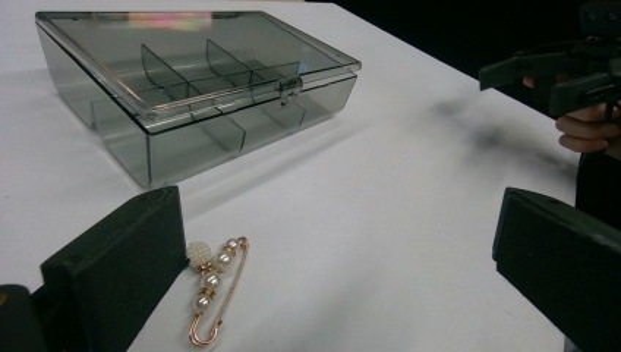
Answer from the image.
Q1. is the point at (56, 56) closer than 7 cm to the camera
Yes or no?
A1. no

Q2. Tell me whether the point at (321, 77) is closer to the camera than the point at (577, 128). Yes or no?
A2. yes

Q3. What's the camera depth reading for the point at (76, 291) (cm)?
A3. 5.1 cm

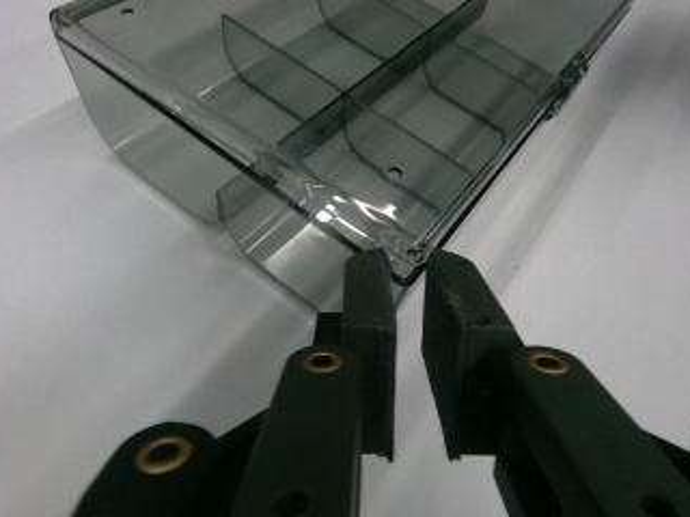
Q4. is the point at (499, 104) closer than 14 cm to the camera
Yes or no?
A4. no

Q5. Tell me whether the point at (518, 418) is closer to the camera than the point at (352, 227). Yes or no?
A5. yes

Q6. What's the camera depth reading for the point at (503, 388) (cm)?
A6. 7.0 cm

